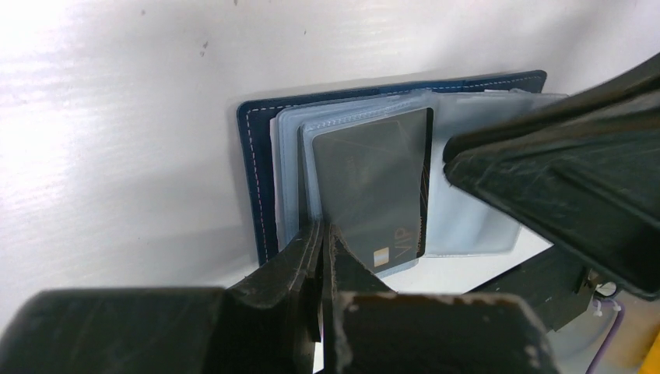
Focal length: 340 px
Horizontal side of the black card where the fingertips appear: left
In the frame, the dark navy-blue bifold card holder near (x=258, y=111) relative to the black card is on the left.
